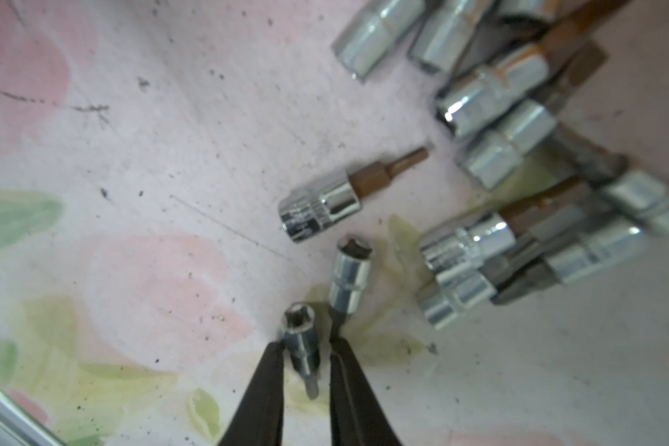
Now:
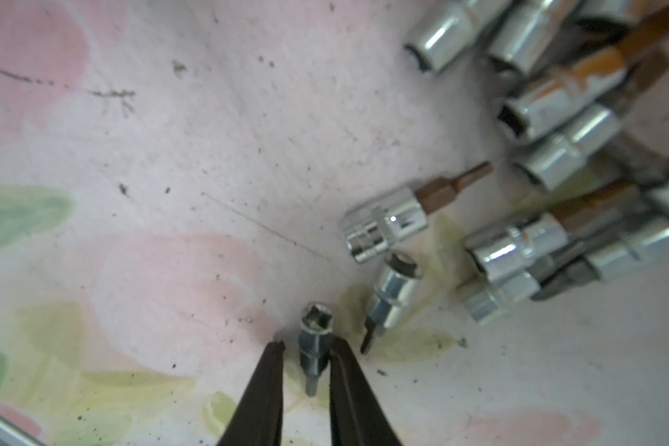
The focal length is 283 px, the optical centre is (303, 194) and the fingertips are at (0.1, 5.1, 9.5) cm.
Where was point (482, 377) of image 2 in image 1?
[458, 387]
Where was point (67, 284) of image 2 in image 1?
[62, 279]
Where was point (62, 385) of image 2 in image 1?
[63, 374]
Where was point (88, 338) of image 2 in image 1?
[82, 330]
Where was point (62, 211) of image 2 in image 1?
[55, 213]
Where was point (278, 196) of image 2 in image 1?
[237, 198]
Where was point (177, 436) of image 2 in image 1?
[164, 432]
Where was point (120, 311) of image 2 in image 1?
[108, 306]
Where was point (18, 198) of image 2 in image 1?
[20, 202]
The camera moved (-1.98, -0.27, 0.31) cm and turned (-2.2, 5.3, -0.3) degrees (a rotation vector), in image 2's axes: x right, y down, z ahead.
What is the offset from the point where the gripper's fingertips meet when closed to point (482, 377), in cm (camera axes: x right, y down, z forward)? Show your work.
In image 1: (458, 387)
Lens distortion: small
With the camera's turn undone = (458, 387) rotated by (2.2, -5.3, 0.3) degrees = (421, 364)
Shift in x = 421 - 482 = -61 px
Pixels from centre = 421 - 303 = 118 px
Depth = (focal length * move right - pixels from centre * move ahead) / shift = (283 * (-1.98) - 118 * 0.31) / (-61) = (-560.34 - 36.58) / (-61) = -596.92 / (-61) = 9.8 cm
Right of the camera ≈ 6.2 cm
Down from the camera ≈ 5.9 cm
From the fingertips = (right, down, depth) - fingertips = (6.2, 5.9, 9.8) - (0.1, 5.1, 9.5) = (6.1, 0.8, 0.3) cm
Would the fingertips close on that exact spot? no
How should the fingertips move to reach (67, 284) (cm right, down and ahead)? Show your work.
In image 1: (62, 279)
Lens distortion: small
With the camera's turn undone = (62, 279) rotated by (2.2, -5.3, 0.3) degrees = (16, 273)
Shift in x = 16 - 67 = -51 px
Pixels from centre = 16 - 303 = -287 px
Depth = (focal length * move right - pixels from centre * move ahead) / shift = (283 * (-1.98) - (-287) * 0.31) / (-51) = (-560.34 - (-88.97)) / (-51) = -471.37 / (-51) = 9.2 cm
Right of the camera ≈ -7.7 cm
Down from the camera ≈ 2.7 cm
From the fingertips = (right, down, depth) - fingertips = (-7.7, 2.7, 9.2) - (0.1, 5.1, 9.5) = (-7.8, -2.4, -0.3) cm
Would the fingertips close on that exact spot? no
